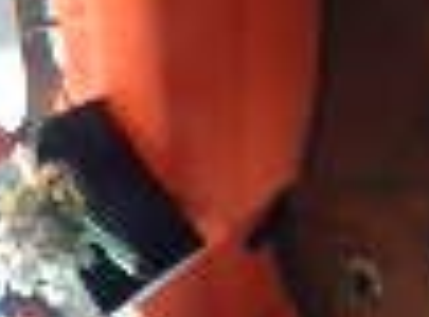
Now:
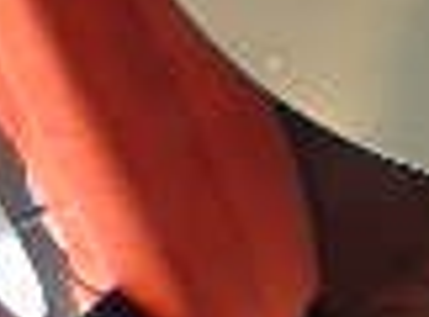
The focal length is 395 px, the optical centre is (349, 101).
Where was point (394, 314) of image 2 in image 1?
[354, 234]
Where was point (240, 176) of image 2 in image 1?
[264, 35]
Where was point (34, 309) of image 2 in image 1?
[13, 118]
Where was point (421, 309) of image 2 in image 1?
[382, 238]
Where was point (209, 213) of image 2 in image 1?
[221, 55]
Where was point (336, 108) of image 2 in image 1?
out of view
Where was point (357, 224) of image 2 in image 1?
[355, 131]
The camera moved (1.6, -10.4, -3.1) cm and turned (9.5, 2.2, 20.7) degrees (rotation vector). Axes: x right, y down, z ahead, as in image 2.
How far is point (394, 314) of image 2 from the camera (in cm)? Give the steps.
In image 1: (354, 234)
Lens distortion: too large to triangulate
Estimated depth ~ 126.0 cm
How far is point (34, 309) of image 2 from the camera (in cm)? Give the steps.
In image 1: (13, 118)
Lens distortion: too large to triangulate
Estimated depth ~ 130.5 cm
